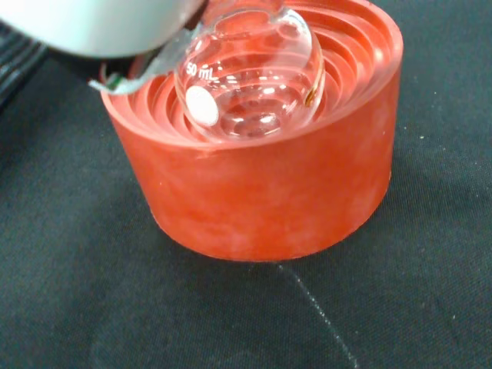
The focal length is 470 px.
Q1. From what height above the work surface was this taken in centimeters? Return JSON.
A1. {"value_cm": 12.1}

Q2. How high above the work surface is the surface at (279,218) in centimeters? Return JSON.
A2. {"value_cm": 1.8}

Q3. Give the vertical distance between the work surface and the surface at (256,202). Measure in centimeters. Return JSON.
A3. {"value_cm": 2.5}

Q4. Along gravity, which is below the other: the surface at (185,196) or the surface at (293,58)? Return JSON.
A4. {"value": "surface at (185,196)"}

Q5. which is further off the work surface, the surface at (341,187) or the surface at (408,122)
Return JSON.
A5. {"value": "surface at (341,187)"}

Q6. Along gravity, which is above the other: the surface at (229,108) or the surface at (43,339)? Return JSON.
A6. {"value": "surface at (229,108)"}

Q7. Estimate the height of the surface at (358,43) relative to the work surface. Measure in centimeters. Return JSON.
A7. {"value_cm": 4.1}

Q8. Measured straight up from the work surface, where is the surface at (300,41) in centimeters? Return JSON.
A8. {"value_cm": 5.1}

